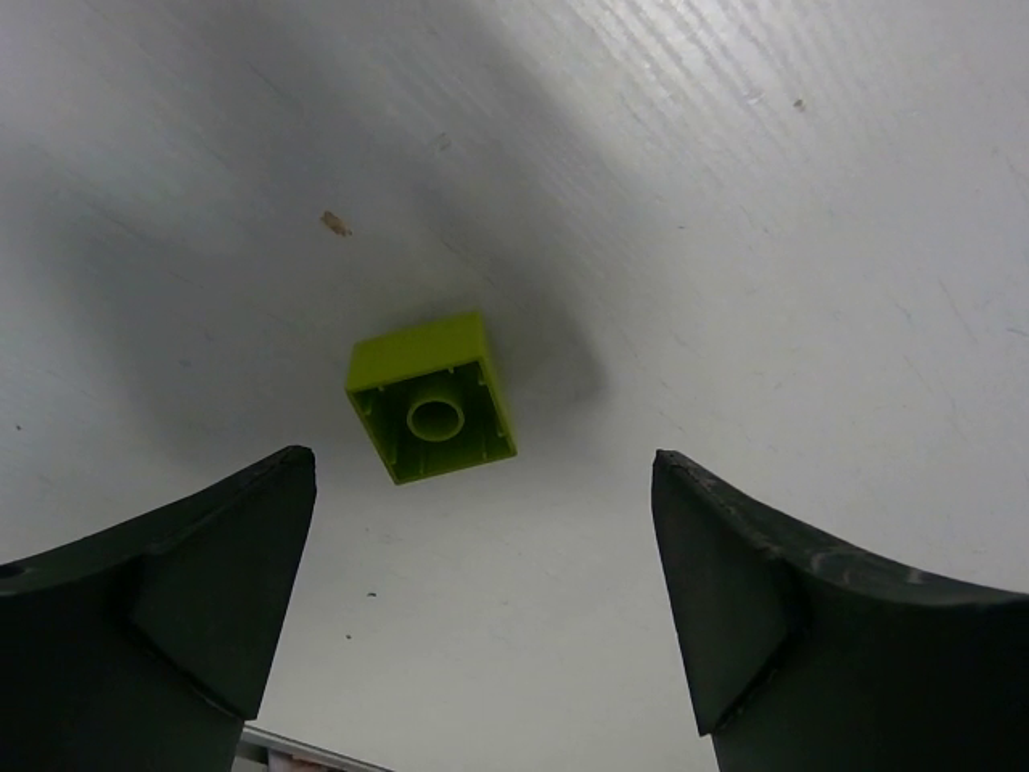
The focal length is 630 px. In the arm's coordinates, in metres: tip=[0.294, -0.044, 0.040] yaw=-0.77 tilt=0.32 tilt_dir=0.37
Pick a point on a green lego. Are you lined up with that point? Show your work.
Green lego: pixel (423, 386)
Where the gripper would land: (477, 450)
Error right in the image ≈ -0.012 m
Error up in the image ≈ 0.016 m
Image right, in the arm's axes = (cos(yaw), sin(yaw)) = (cos(-0.77), sin(-0.77)) = (0.718, -0.696)
Image up, in the arm's axes = (-sin(yaw), cos(yaw)) = (0.696, 0.718)
Move = error right · image right + error up · image up = -0.012 · (0.718, -0.696) + 0.016 · (0.696, 0.718) = (0.003, 0.020) m
Goal = tip + move = (0.294, -0.044) + (0.003, 0.020) = (0.297, -0.024) m
Distance to move = √(0.003² + 0.020²) = 0.02022 m
Lined up (within 0.02 m)? 0.02022 ≥ 0.02, so no
